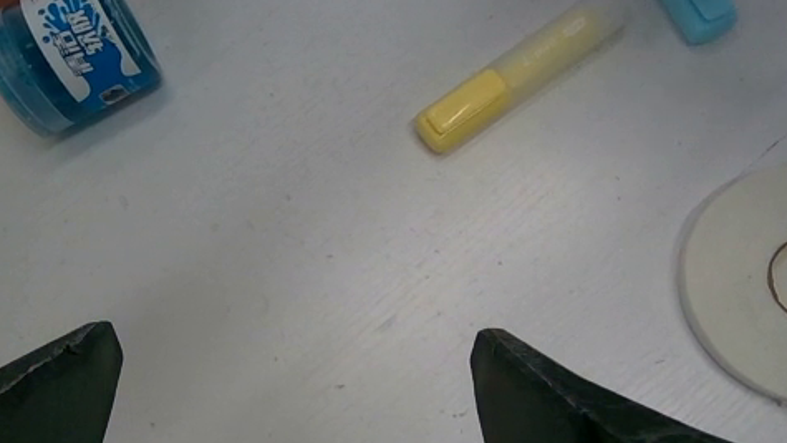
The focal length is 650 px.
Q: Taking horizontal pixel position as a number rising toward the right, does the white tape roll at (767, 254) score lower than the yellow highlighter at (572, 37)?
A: no
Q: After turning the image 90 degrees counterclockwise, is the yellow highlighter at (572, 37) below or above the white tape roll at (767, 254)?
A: below
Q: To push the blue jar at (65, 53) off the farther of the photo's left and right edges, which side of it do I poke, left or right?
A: left
